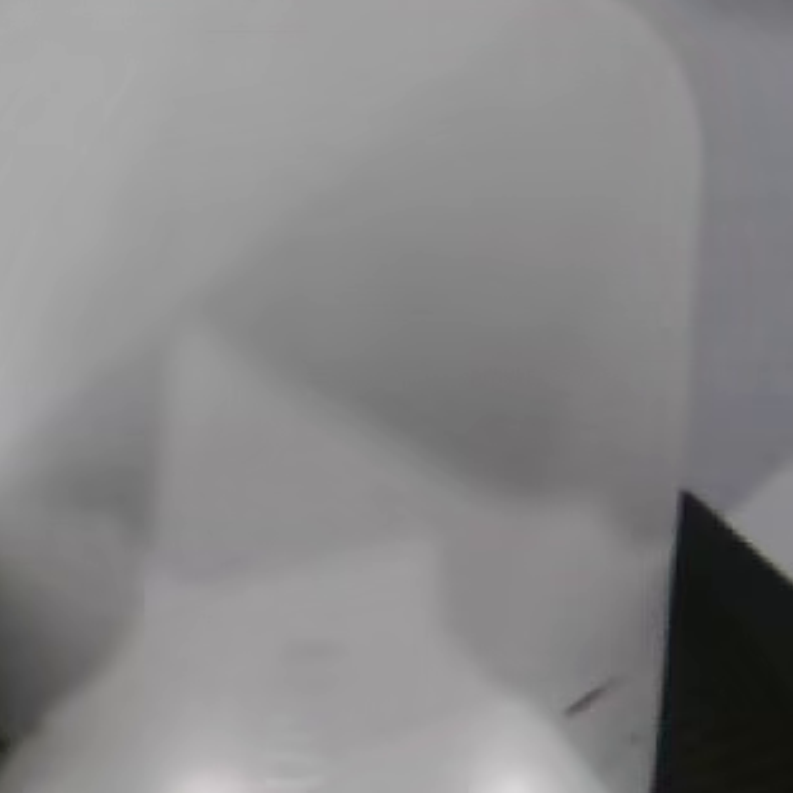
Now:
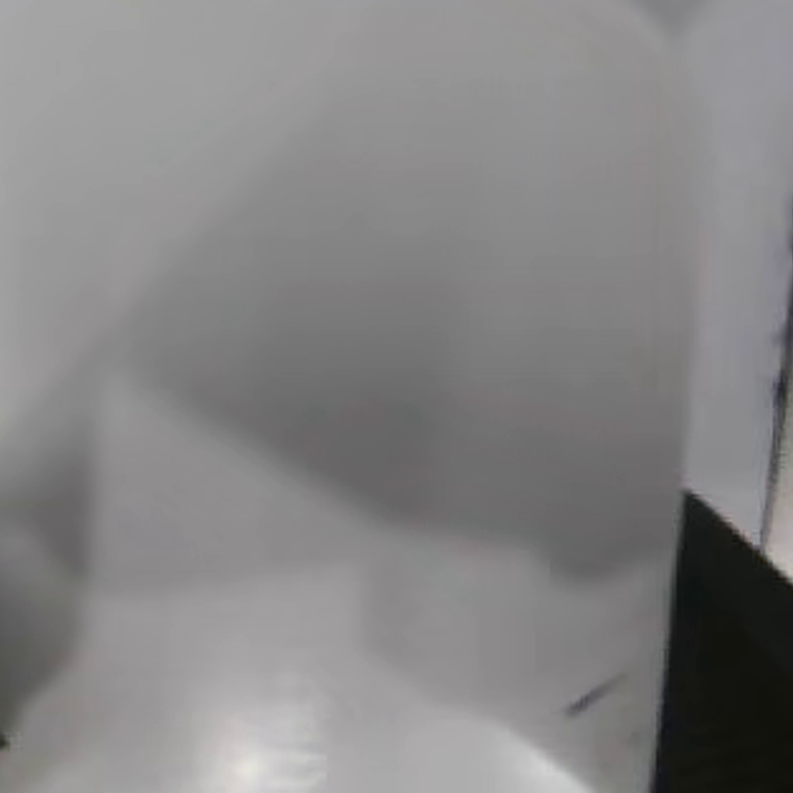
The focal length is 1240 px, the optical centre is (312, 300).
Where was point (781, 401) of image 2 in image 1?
out of view
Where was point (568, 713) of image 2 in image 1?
moved
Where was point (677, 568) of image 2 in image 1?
on the gripper
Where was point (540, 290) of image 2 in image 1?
out of view
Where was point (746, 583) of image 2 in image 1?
on the gripper
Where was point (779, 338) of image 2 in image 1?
out of view
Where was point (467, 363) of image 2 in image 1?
out of view
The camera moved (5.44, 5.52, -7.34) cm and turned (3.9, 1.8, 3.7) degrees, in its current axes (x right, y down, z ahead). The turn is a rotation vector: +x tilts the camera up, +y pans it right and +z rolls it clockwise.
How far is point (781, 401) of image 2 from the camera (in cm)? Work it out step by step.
Match in image 1: out of view, so can't triangulate
Estimated depth: about 19.3 cm
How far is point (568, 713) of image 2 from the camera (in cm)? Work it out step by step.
Match in image 1: it moved, so can't triangulate
Estimated depth: about 11.1 cm
